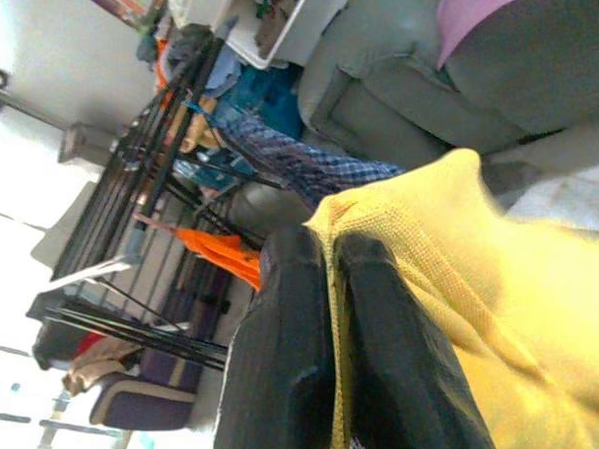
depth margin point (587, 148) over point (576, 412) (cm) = 84.7
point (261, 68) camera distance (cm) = 117.2
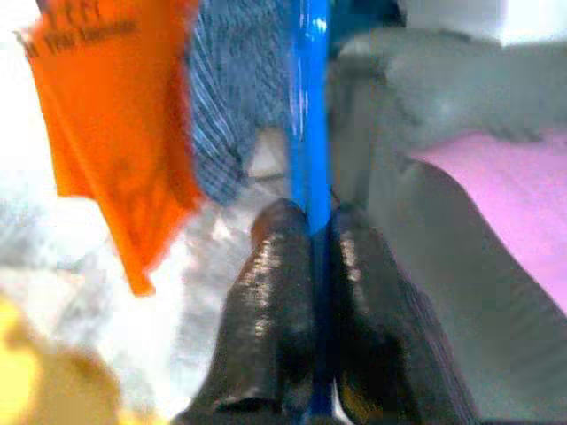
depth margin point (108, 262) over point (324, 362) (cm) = 81.9
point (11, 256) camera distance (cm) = 88.8
